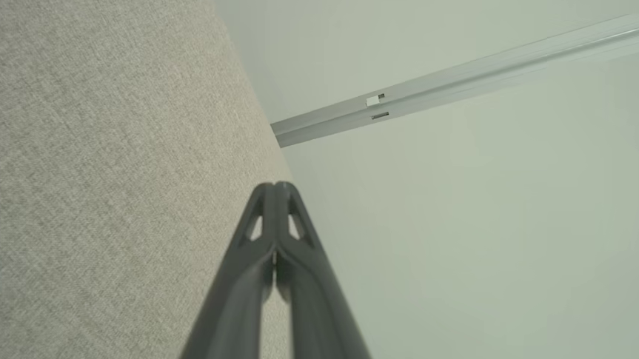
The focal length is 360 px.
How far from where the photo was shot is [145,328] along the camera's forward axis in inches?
6.94

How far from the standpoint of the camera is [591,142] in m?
0.752

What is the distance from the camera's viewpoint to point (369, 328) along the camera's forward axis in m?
1.119

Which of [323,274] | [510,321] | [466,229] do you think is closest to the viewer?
[323,274]

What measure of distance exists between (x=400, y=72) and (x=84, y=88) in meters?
0.633

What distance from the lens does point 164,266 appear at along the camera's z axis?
0.197 metres

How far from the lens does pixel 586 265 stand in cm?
91.4

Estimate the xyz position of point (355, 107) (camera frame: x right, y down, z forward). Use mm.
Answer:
(73, -150, 760)

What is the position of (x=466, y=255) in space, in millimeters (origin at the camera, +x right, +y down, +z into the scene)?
(357, 185, 944)

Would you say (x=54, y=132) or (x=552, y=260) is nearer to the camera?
(x=54, y=132)

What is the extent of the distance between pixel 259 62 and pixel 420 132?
36.6 centimetres

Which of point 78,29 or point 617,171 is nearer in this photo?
point 78,29

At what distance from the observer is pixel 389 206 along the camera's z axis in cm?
89.2

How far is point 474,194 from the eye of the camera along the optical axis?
850 mm

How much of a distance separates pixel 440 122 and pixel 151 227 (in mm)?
683

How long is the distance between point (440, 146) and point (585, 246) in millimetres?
420

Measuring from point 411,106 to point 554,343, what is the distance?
80.8 cm

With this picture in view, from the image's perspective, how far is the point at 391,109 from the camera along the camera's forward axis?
2.500ft

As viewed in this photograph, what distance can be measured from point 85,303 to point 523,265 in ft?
3.272

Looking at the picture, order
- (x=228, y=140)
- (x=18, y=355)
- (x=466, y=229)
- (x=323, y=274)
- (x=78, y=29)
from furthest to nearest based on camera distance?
(x=466, y=229) → (x=228, y=140) → (x=78, y=29) → (x=18, y=355) → (x=323, y=274)

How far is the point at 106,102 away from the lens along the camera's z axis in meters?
0.179

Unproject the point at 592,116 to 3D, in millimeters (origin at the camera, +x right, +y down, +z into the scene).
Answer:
(502, -117, 725)

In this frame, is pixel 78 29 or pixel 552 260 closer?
pixel 78 29
